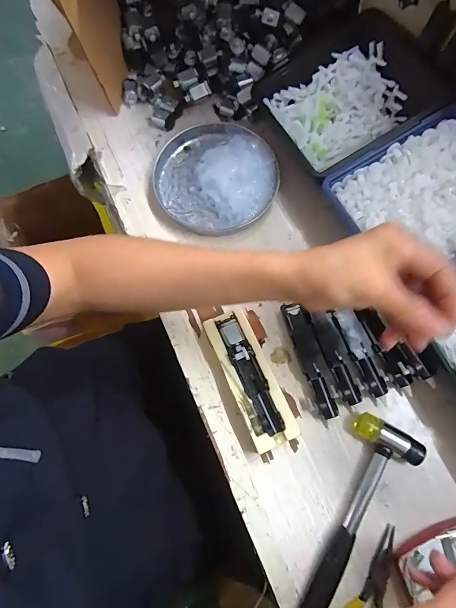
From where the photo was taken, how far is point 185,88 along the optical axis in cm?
43.9

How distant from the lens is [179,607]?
75.0 centimetres

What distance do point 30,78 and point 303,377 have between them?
5.216 feet

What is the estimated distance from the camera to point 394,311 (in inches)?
9.30

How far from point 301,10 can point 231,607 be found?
3.288ft

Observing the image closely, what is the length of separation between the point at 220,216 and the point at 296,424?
0.24 m

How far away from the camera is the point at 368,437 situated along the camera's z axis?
0.34m

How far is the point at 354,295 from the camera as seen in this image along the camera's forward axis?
0.23 m

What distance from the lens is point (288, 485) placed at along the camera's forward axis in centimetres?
34.3

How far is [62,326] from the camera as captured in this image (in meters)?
0.71

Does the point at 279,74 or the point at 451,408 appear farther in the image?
the point at 279,74

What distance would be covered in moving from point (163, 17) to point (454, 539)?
0.64m

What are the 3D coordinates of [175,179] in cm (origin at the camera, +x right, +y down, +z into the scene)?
(-6.5, -15.4, 43.7)

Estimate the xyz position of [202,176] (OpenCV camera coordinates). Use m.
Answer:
(-0.030, -0.153, 0.421)

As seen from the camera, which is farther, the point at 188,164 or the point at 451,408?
the point at 188,164

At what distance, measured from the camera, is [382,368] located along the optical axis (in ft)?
1.18

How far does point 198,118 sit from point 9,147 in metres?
1.17

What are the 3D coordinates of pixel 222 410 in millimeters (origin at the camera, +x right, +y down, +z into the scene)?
(-5, 110, 362)

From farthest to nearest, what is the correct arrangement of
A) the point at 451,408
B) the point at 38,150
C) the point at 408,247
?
the point at 38,150 → the point at 451,408 → the point at 408,247

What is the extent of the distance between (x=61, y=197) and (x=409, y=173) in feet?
2.20

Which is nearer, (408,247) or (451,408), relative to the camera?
(408,247)

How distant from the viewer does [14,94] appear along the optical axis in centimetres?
137.9

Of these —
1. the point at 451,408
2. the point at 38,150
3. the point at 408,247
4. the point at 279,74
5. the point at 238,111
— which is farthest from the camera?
the point at 38,150
